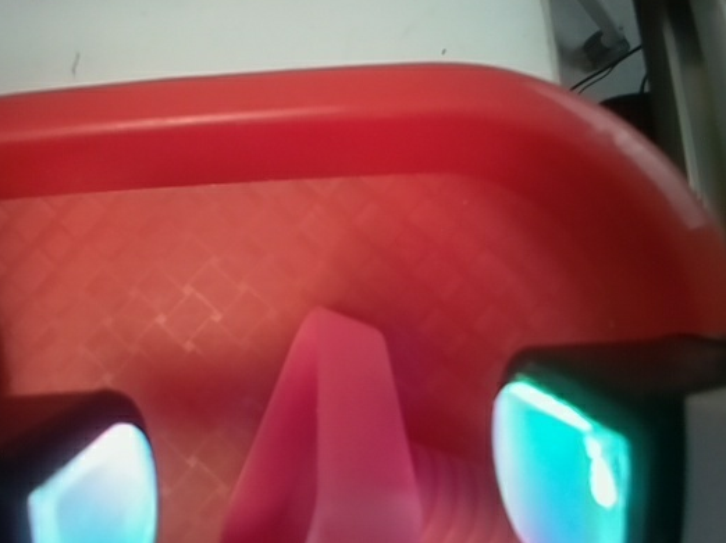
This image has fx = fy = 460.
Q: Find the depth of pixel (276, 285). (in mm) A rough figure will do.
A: About 97 millimetres.
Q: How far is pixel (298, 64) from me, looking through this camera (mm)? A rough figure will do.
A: About 103 millimetres.
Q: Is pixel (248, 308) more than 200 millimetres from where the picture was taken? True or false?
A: False.
